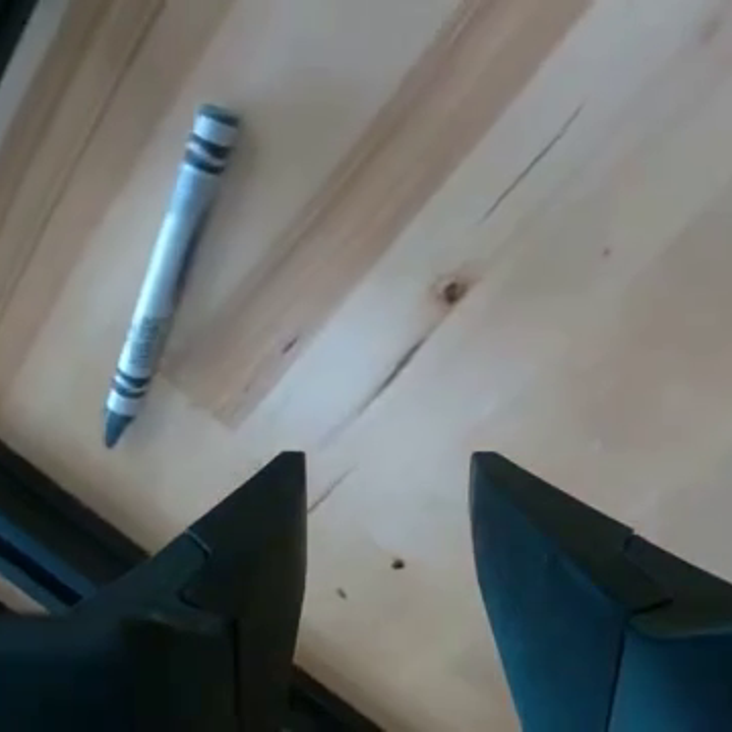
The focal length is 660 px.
sideways offset of the grey crayon @ column 216, row 125 from fingertips	36 mm to the left
axial distance tip to the grey crayon @ column 216, row 125	54 mm
the grey crayon @ column 216, row 125 up/down offset (gripper frame)	57 mm up
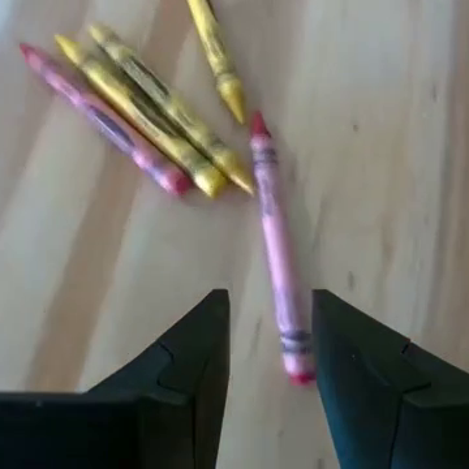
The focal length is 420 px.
sideways offset of the red crayon @ column 119, row 130 from fingertips	53 mm to the left
axial distance tip to the red crayon @ column 119, row 130	63 mm
the pink crayon @ column 292, row 323 up/down offset (gripper frame)	15 mm down
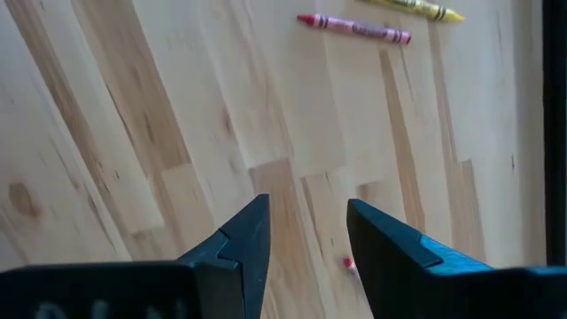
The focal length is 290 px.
sideways offset of the red crayon @ column 320, row 21 from fingertips	14 mm to the right
axial distance tip to the red crayon @ column 320, row 21	158 mm
the red crayon @ column 320, row 21 up/down offset (gripper frame)	79 mm up
